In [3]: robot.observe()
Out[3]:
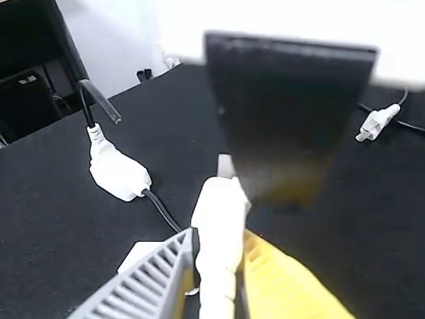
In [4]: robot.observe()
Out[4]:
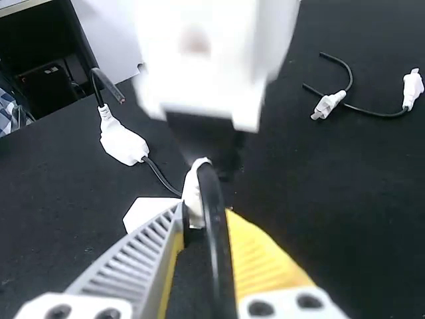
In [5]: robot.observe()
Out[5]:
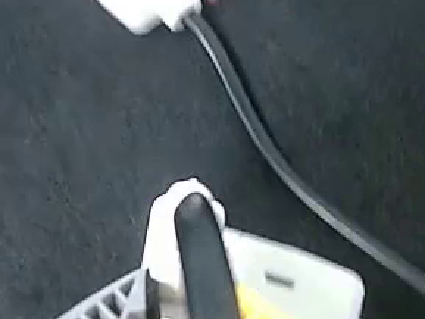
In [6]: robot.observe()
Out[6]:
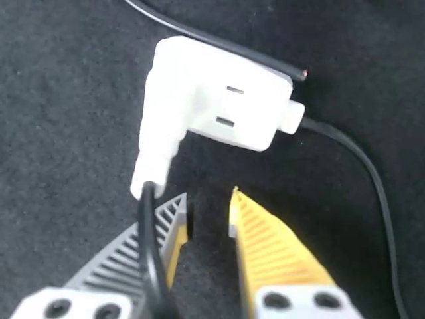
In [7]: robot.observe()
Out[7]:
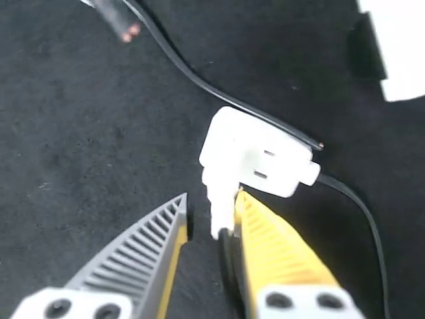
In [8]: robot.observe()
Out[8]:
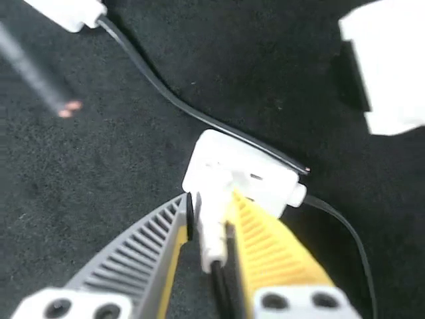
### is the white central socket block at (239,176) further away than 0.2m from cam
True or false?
False

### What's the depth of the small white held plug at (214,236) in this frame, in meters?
About 0.108m

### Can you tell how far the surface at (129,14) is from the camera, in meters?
About 0.150m

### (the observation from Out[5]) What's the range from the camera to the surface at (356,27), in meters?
About 0.189m

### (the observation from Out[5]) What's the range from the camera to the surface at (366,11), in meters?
About 0.191m

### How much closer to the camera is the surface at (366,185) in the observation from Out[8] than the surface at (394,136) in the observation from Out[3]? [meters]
0.163m

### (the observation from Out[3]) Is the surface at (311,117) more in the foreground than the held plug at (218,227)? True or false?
True

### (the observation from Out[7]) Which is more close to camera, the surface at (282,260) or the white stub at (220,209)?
The surface at (282,260)

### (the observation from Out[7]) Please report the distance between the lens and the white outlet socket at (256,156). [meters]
About 0.139m

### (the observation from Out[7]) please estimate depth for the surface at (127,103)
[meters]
About 0.162m

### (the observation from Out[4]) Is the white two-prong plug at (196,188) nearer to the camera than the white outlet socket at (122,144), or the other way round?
The white two-prong plug

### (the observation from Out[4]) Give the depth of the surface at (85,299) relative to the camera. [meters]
About 0.072m

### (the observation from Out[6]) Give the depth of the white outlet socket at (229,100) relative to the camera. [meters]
About 0.110m

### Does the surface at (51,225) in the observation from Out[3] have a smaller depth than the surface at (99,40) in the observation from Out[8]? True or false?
False

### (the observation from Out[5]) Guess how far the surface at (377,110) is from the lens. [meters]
About 0.180m

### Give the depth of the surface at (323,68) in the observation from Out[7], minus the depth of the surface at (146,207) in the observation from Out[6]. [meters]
0.073m

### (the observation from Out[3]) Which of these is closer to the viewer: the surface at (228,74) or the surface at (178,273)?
The surface at (228,74)

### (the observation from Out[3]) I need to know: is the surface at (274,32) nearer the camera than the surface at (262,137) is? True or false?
True

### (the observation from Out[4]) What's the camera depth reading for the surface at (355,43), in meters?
About 0.429m

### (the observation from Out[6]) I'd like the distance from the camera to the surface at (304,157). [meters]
About 0.130m

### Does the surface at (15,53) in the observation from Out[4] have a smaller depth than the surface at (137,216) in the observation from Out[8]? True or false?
False

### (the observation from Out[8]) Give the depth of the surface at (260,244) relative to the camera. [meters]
About 0.099m

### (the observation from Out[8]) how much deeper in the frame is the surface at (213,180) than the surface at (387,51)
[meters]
About 0.045m

